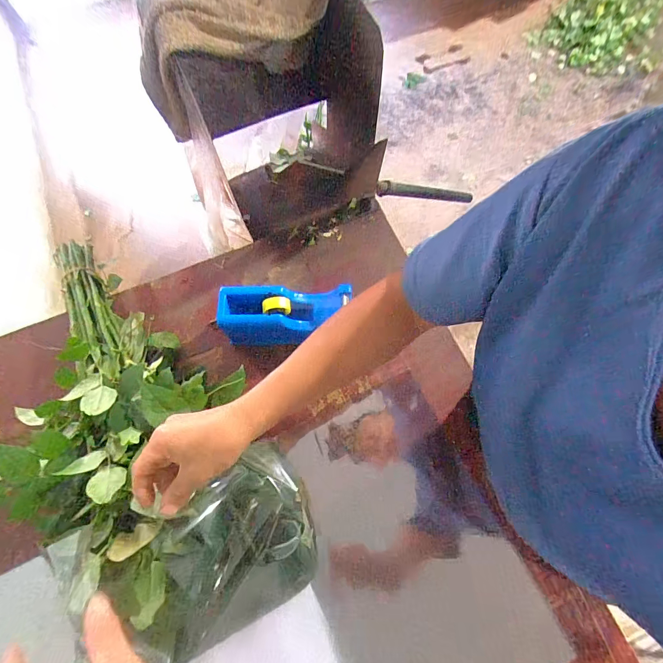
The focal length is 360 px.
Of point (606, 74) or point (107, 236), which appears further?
point (606, 74)

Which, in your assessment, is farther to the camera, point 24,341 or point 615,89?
point 615,89

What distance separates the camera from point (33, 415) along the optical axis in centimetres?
47.7

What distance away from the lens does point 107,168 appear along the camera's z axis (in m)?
1.40

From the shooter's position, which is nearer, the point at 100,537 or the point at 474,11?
the point at 100,537

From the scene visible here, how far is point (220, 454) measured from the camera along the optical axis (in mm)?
340

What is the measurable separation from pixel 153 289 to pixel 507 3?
7.036 feet

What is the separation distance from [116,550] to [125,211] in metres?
1.53

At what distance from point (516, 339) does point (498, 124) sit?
1.81m

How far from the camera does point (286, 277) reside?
632 millimetres

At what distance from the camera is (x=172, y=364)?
0.57 metres

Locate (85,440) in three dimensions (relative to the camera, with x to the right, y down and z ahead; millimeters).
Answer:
(-307, 136, 453)

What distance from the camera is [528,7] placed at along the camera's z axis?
1.80 meters

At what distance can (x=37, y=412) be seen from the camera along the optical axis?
0.48 meters

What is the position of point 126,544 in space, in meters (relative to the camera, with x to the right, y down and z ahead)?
(-0.207, 0.216, 0.368)

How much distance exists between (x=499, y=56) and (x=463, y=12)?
27.5 centimetres

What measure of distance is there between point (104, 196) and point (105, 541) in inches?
60.29

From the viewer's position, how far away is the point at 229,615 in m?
0.36

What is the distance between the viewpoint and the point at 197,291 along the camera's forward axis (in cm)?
62.0

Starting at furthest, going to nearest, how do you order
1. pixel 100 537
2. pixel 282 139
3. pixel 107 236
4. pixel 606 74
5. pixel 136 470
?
pixel 606 74 > pixel 107 236 > pixel 282 139 > pixel 100 537 > pixel 136 470

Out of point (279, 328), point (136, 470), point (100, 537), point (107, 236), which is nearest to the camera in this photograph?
point (136, 470)

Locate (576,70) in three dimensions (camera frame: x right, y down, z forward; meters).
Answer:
(1.191, -1.264, 1.763)

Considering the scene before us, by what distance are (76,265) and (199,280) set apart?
0.19m
